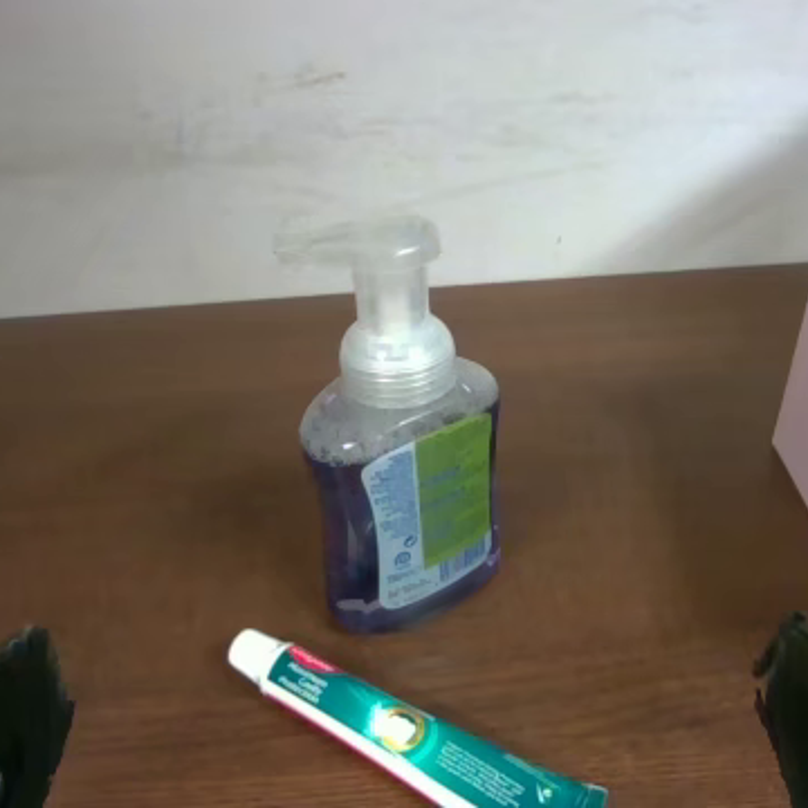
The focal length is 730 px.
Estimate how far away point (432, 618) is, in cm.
31.1
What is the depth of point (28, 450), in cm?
43.8
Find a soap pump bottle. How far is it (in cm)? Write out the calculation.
Pixel: (402, 418)
Opposite edges: (300, 436), (496, 409)
Size in the image = √((496 − 300)² + (436 − 409)²) = 198 px
True size ≈ 7.2 cm
Distance = focal length × true size / size in the image = 730 × 7.2 / 198 = 26.5 cm
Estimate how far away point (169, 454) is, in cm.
42.6
